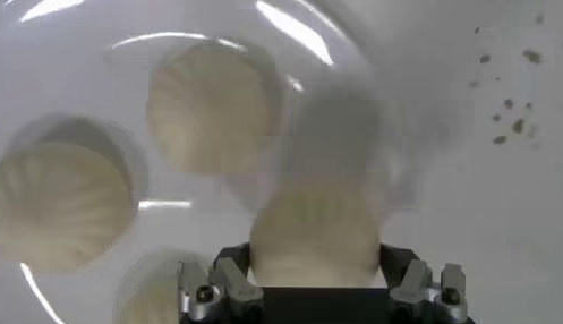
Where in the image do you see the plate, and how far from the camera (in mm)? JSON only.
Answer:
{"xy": [68, 24], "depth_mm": 236}

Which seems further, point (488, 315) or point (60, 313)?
point (488, 315)

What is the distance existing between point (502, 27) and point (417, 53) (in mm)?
72

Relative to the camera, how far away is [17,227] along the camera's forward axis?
212mm

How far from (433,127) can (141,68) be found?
0.707 ft

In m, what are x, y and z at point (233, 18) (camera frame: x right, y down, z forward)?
(-0.031, -0.094, 0.245)

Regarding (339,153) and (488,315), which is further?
(488,315)

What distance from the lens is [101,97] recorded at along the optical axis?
25.2 cm

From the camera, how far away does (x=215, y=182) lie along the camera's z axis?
0.866ft

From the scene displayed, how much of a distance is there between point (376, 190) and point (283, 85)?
0.100 metres

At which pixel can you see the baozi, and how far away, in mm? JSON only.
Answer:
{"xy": [315, 232], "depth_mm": 222}

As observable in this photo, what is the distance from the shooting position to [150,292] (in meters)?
0.260

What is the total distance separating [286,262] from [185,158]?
0.308 ft

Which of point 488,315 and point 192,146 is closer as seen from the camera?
point 192,146

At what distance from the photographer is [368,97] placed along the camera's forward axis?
0.823 ft

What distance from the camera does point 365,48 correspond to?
272mm

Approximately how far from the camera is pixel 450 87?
27.9cm

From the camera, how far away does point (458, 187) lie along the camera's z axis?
0.285m

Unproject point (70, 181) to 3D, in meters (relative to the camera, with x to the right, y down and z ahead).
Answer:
(-0.122, 0.012, 0.220)
